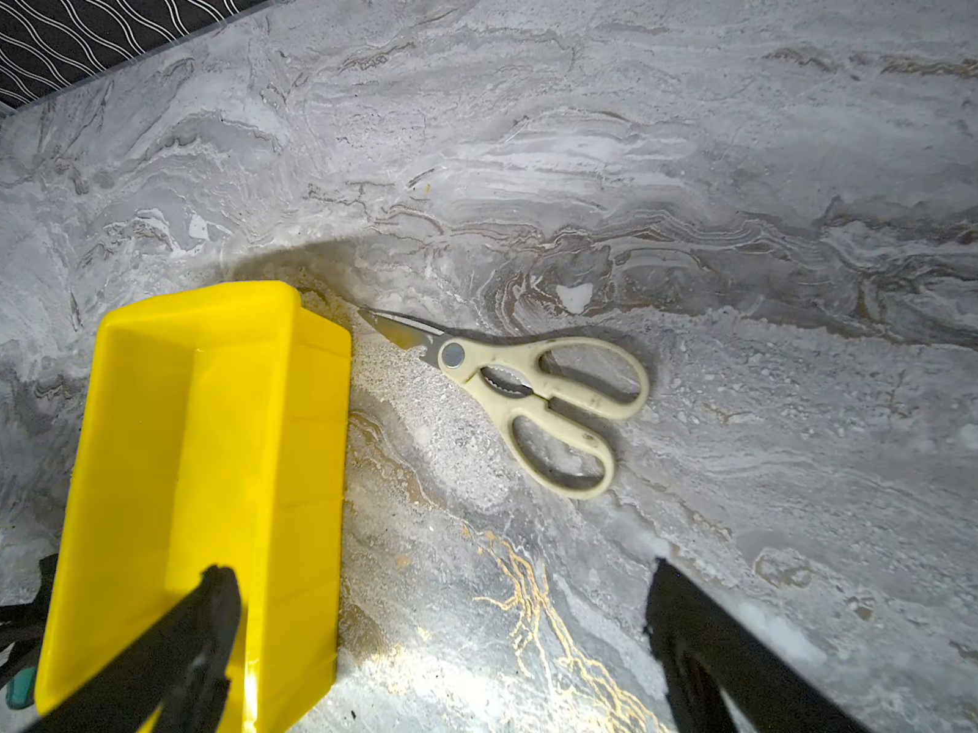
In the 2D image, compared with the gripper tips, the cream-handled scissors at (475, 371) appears higher.
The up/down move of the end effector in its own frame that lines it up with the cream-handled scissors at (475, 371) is 3.5 cm down.
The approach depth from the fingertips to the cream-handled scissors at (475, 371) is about 16.2 cm.
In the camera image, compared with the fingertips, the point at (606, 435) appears higher.
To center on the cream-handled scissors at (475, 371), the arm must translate right.
